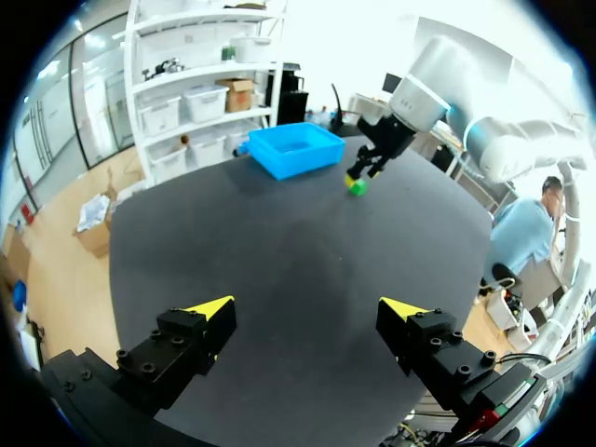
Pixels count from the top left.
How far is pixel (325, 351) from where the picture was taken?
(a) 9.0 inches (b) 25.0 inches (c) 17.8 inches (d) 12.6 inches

a

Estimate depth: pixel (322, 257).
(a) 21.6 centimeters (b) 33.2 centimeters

b

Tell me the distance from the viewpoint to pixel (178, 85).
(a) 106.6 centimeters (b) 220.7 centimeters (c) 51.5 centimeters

a

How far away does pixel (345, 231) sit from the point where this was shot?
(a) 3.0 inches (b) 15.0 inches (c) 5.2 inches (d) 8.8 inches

b

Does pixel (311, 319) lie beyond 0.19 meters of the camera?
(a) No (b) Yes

b

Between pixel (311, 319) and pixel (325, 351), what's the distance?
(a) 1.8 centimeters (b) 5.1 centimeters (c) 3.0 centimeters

b

